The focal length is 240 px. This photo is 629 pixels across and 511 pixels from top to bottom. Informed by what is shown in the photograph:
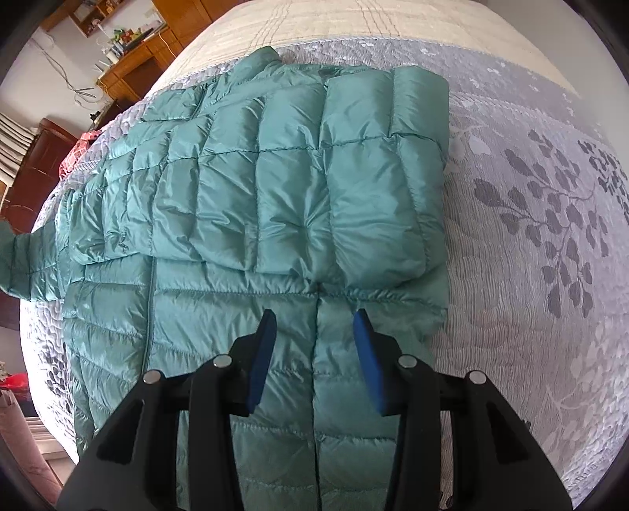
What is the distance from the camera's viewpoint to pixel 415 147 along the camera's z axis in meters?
0.125

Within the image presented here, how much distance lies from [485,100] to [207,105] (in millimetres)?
323

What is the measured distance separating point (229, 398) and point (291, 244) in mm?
102

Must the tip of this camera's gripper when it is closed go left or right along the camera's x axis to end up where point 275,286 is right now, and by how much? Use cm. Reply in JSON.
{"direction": "left", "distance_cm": 2.6}

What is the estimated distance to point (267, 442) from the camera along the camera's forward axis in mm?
118

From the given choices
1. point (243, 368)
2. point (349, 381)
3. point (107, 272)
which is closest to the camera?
point (243, 368)

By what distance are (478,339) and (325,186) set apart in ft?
0.492

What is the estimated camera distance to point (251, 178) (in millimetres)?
162

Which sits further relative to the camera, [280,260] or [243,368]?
[280,260]

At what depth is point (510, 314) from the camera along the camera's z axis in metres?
0.134

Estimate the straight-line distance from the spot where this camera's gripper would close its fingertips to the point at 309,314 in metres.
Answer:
0.010

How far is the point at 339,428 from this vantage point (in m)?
0.114

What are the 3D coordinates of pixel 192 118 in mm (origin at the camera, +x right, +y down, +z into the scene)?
(-144, -166, 220)

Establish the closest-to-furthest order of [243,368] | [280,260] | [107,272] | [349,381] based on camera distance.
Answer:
1. [243,368]
2. [349,381]
3. [280,260]
4. [107,272]

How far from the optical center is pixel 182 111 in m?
0.225

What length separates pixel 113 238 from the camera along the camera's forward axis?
194mm

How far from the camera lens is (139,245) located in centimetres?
18.1

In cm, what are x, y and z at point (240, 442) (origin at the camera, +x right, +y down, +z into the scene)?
(-4.9, 11.8, 11.9)

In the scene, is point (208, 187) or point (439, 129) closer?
point (439, 129)

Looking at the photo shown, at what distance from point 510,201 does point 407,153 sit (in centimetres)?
11.8

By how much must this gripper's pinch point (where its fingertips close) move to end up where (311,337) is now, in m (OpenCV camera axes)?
(-0.003, 0.007, 0.004)

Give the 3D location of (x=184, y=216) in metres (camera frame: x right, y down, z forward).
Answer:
(-0.104, -0.035, 0.171)

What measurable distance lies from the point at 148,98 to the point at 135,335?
0.433 m

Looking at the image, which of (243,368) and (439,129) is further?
(439,129)

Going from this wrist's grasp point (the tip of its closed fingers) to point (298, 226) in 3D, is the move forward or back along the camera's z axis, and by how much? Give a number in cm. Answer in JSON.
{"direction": "forward", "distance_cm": 2.4}

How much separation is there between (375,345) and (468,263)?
0.108 m

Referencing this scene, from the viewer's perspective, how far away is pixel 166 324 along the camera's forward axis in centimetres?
15.2
